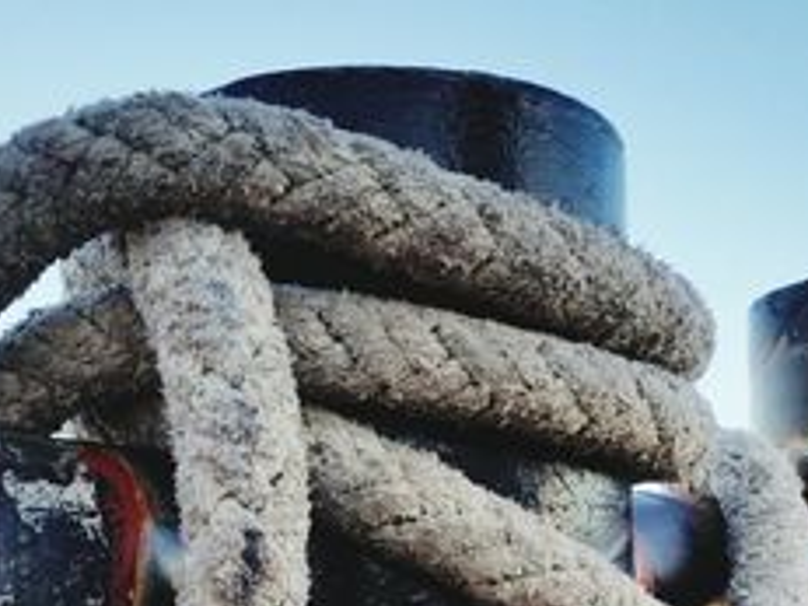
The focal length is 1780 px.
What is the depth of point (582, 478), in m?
0.952
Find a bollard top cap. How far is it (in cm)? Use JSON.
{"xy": [470, 127], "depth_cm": 94.3}
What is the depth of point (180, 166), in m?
0.814
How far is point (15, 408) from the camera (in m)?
0.873
